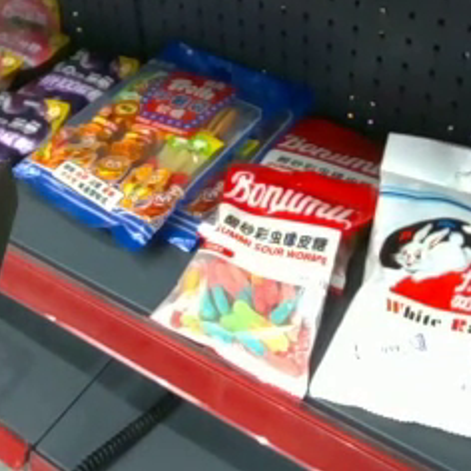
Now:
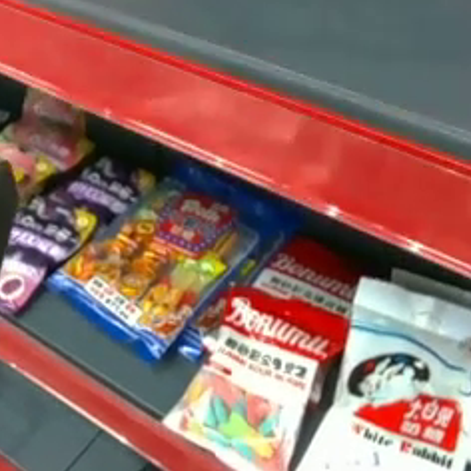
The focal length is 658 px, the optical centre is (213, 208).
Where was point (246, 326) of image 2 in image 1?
[250, 202]
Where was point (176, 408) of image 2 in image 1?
[166, 301]
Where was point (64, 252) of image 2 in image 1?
[32, 143]
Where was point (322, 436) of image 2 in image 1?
[350, 321]
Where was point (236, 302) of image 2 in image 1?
[236, 177]
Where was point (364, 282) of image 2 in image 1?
[393, 140]
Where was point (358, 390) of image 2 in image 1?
[393, 262]
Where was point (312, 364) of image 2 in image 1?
[334, 234]
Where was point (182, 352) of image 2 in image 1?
[173, 242]
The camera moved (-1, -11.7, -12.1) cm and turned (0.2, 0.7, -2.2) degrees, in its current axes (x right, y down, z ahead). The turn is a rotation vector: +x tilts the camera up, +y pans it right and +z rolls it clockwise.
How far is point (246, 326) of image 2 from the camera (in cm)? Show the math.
Same point in image 1: (250, 202)
Lens distortion: small
With the camera's turn undone = (250, 202) rotated by (-0.2, -0.7, 2.2) degrees = (242, 206)
Parallax in y = 206 - 326 = -120 px
Pixels from centre = 206 - 208 = -2 px
Depth = (focal length × move down - pixels from centre × move ahead) / parallax = (658 × (-11.7) - (-2) × (-12.1)) / (-120) = (-7698.6 - 24.2) / (-120) = -7722.8 / (-120) = 64.4 cm
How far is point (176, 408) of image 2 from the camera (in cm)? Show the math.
Same point in image 1: (166, 301)
Lens distortion: small
With the camera's turn undone = (166, 301) rotated by (-0.2, -0.7, 2.2) degrees = (154, 301)
Parallax in y = 301 - 408 = -107 px
Pixels from centre = 301 - 208 = 93 px
Depth = (focal length × move down - pixels from centre × move ahead) / parallax = (658 × (-11.7) - 93 × (-12.1)) / (-107) = (-7698.6 - (-1125.3)) / (-107) = -6573.3 / (-107) = 61.4 cm
